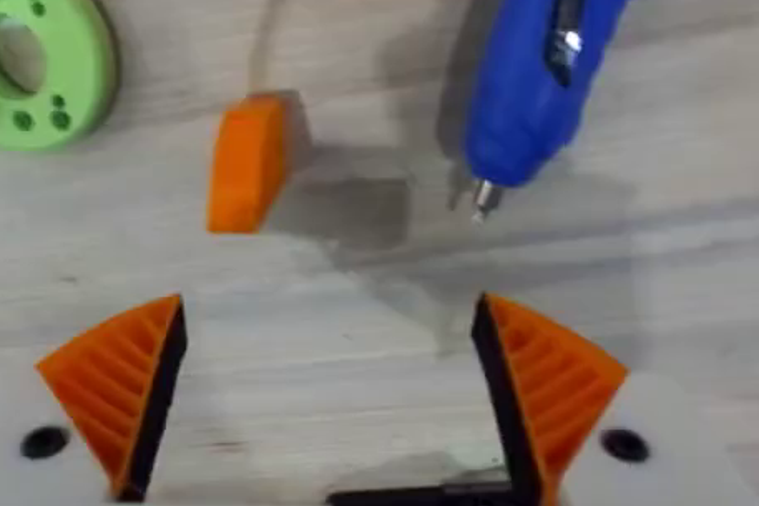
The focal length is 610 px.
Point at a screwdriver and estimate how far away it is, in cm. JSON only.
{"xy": [532, 82], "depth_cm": 24.0}
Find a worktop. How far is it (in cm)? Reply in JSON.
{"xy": [329, 259], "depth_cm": 32.7}
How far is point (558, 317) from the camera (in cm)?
32.8
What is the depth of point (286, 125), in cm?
30.0
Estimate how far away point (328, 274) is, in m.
0.331
